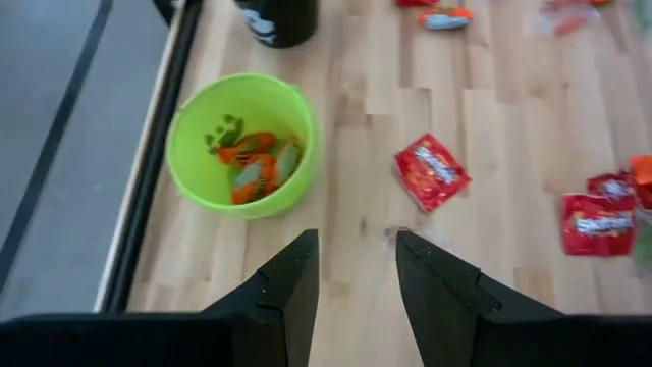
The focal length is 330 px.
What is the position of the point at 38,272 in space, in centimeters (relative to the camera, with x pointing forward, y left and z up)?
(129.0, 114.9, -34.0)

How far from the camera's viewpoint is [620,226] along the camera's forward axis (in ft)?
1.190

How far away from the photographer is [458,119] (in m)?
0.435

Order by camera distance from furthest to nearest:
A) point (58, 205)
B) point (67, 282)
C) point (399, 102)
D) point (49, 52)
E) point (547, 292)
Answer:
point (49, 52) > point (58, 205) > point (67, 282) > point (399, 102) > point (547, 292)

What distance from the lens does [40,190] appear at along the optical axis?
1401mm

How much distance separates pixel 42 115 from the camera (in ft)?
4.983

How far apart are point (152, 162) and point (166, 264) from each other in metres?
0.137

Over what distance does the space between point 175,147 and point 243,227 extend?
0.130 m

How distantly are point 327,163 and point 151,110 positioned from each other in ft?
0.864

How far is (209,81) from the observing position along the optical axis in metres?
0.484

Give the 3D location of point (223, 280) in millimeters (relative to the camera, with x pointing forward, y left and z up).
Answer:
(393, 126, -113)

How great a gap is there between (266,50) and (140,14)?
159.6 centimetres

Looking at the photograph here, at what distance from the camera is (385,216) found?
40.3cm

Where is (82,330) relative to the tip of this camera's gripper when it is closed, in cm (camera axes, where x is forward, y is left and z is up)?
(-7.4, 3.7, 0.4)

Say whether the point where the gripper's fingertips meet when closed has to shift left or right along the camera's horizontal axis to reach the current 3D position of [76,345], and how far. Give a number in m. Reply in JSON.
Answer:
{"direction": "left", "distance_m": 0.038}

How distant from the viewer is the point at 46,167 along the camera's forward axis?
1434mm

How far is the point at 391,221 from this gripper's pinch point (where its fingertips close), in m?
0.299

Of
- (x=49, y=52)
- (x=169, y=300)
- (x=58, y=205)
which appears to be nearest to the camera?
(x=169, y=300)

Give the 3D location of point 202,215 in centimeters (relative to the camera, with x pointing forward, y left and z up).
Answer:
(42.1, 16.2, -3.7)

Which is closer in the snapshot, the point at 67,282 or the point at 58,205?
the point at 67,282

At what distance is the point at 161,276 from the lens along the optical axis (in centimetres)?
40.0

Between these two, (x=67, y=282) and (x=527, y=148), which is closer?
(x=527, y=148)

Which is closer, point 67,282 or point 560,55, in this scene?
point 560,55

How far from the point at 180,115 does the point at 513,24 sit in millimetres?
471

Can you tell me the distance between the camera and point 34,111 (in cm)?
152.9

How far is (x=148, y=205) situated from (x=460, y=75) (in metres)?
0.455

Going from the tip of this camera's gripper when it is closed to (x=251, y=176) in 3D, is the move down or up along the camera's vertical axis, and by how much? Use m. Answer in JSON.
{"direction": "up", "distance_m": 0.030}
